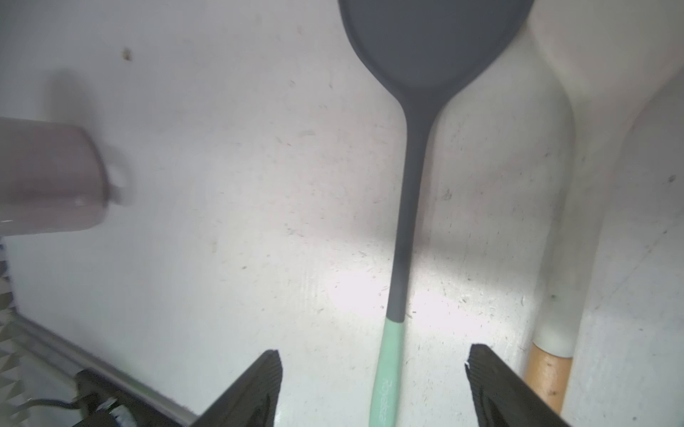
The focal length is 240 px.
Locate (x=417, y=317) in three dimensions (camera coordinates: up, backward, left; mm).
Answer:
(-58, -154, -39)

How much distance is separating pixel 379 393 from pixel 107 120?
13.35 inches

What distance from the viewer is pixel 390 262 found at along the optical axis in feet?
0.51

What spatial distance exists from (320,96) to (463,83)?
3.42 inches

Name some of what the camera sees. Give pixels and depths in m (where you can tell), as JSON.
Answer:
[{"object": "blurry pinkish mug", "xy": [48, 177]}, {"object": "wooden handle", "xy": [549, 381], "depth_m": 0.125}, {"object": "table", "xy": [222, 240], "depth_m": 0.205}]

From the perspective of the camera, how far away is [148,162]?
0.23 meters

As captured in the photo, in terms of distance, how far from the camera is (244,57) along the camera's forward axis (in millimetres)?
175

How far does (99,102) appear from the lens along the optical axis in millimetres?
236

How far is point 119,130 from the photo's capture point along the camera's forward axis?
232 millimetres

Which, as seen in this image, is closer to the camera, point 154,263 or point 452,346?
point 452,346

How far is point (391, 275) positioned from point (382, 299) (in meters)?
0.02

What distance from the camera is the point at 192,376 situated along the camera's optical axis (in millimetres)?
240

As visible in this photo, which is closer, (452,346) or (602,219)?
(602,219)

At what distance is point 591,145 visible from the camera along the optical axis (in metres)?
0.11

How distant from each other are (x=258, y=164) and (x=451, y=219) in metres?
0.14

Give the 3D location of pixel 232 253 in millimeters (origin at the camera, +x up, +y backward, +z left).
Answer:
(-26, -203, 105)

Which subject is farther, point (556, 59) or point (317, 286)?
point (317, 286)

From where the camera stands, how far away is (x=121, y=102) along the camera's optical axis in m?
0.23
